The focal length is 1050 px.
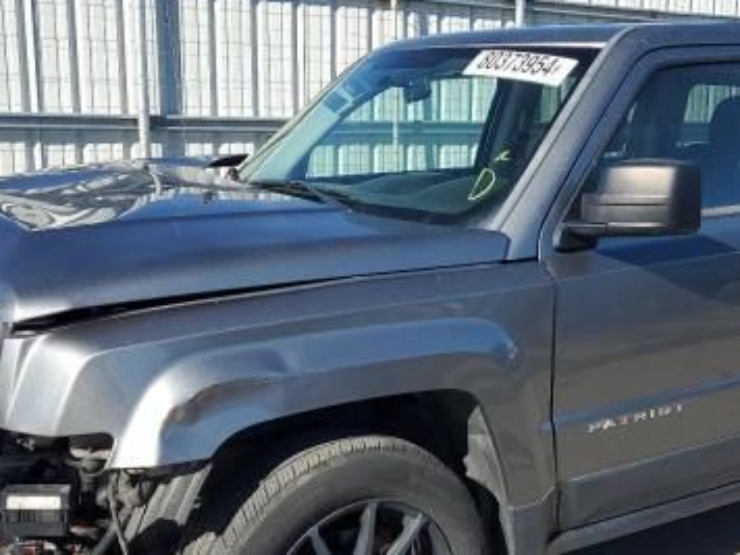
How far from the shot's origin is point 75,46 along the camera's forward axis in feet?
26.7

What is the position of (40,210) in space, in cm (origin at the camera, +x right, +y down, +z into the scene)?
(-92, -18, 307)

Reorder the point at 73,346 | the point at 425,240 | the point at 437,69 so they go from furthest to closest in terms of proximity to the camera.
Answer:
1. the point at 437,69
2. the point at 425,240
3. the point at 73,346

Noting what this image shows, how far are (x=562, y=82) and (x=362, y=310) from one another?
108 centimetres

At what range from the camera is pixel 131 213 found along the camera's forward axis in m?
2.98

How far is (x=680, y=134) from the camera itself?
3.42 metres

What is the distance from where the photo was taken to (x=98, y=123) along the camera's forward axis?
8242mm

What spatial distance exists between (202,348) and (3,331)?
46 centimetres

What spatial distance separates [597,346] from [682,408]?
0.47m

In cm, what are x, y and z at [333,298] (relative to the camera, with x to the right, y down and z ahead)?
(-9, 5, 272)

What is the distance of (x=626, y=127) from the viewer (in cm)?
323

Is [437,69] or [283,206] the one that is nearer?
[283,206]

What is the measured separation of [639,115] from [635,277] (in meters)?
0.53

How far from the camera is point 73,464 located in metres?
2.59

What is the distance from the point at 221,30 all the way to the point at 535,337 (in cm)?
626

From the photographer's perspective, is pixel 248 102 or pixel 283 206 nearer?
pixel 283 206

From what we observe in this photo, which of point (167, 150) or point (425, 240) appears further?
point (167, 150)

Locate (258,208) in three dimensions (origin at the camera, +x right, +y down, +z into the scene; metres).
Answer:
(-0.32, -0.20, 3.12)

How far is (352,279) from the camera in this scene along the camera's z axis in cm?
278

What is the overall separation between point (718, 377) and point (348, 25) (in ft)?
21.0

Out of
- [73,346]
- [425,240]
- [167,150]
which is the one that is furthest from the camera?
[167,150]

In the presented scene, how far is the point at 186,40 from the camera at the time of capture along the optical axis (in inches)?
335

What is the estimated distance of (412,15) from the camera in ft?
30.8
